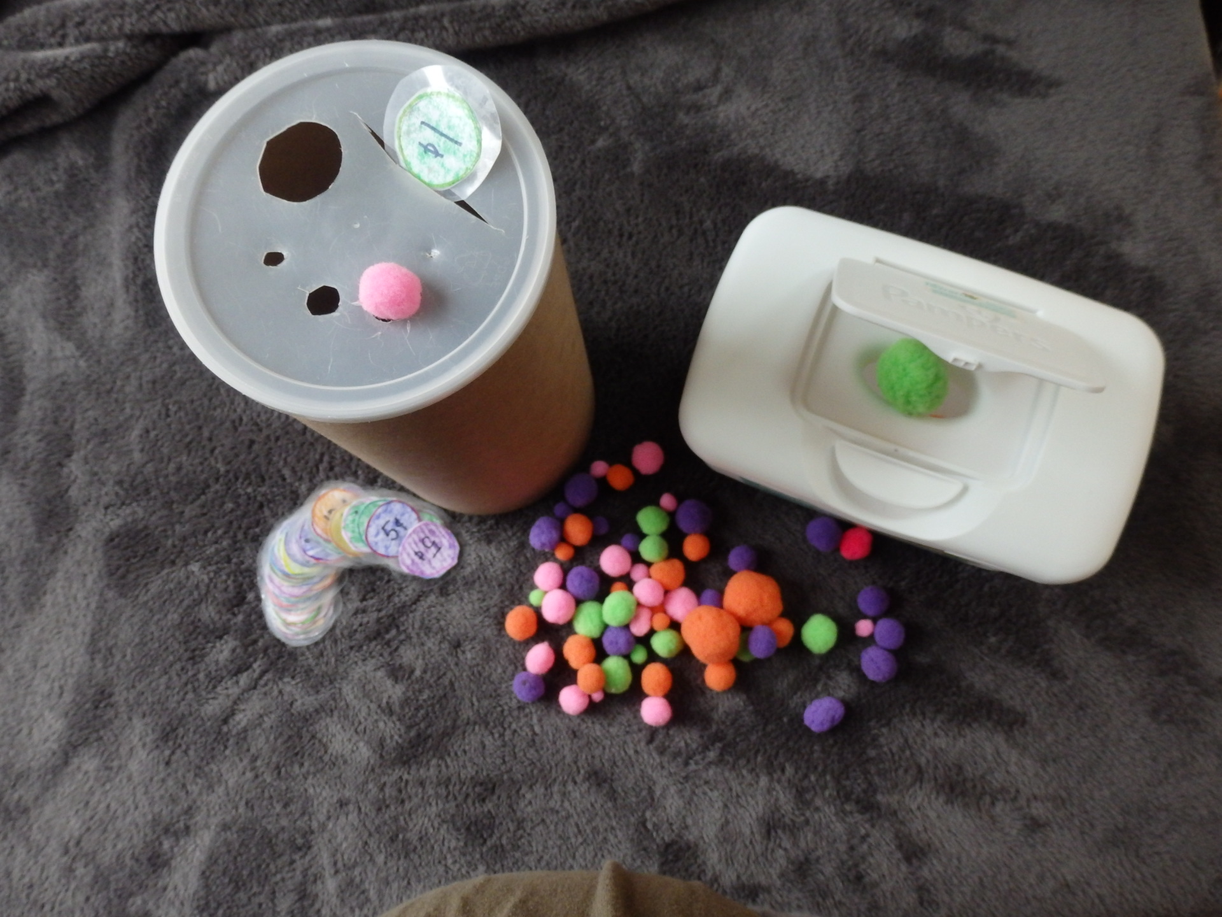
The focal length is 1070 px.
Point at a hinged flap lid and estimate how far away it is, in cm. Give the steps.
Location: (964, 324)
Endpoints: (835, 277), (1106, 383)
Size in the image = sqrt((1106 - 835)^2 + (383 - 277)^2) = 291 px
True size ≈ 11.1 cm
Distance = focal length * true size / size in the image = 1070 * 11.1 / 291 = 40.8 cm
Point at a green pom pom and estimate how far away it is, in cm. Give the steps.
Location: (912, 378)
Endpoints: (893, 344), (932, 411)
Size in the image = sqrt((932 - 893)^2 + (411 - 344)^2) = 78 px
True size ≈ 3.2 cm
Distance = focal length * true size / size in the image = 1070 * 3.2 / 78 = 43.9 cm
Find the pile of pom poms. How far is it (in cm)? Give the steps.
Location: (639, 597)
Endpoints: (534, 577), (793, 628)
Size in the image = sqrt((793 - 534)^2 + (628 - 577)^2) = 264 px
True size ≈ 13.1 cm
Distance = focal length * true size / size in the image = 1070 * 13.1 / 264 = 53.1 cm
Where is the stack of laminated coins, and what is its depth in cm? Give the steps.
Location: (342, 547)
Endpoints: (264, 593), (435, 507)
Size in the image = sqrt((435 - 264)^2 + (593 - 507)^2) = 191 px
True size ≈ 9.8 cm
Distance = focal length * true size / size in the image = 1070 * 9.8 / 191 = 54.9 cm
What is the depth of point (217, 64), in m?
0.601
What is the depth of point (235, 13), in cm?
59.8
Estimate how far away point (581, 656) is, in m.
0.526
